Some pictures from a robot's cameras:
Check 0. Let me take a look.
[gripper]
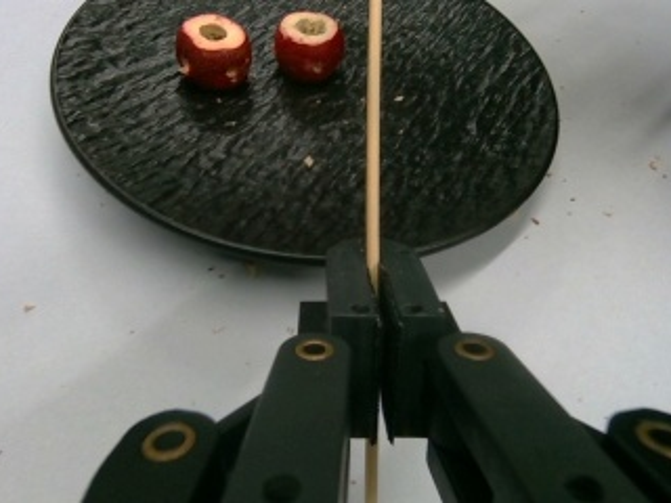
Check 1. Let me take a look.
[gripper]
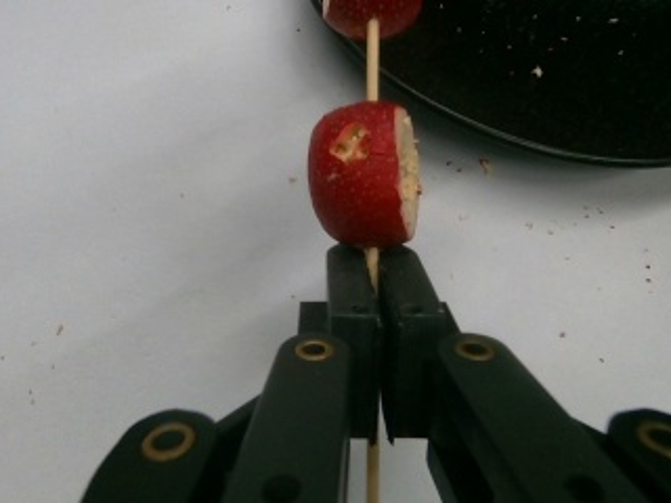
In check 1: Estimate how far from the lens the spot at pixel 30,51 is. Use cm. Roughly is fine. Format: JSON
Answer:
{"value_cm": 17}
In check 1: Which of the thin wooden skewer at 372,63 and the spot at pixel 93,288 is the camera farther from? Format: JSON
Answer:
{"value": "spot at pixel 93,288"}
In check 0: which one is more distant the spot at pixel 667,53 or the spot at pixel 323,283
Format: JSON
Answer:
{"value": "spot at pixel 667,53"}
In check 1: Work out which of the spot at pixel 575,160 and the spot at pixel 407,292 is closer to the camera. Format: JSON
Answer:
{"value": "spot at pixel 407,292"}
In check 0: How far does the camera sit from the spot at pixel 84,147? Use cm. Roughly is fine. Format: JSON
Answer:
{"value_cm": 15}
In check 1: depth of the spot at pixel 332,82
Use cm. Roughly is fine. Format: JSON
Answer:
{"value_cm": 18}
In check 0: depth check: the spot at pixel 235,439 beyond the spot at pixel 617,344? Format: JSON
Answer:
{"value": false}
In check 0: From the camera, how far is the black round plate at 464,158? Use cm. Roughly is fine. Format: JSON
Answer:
{"value_cm": 18}
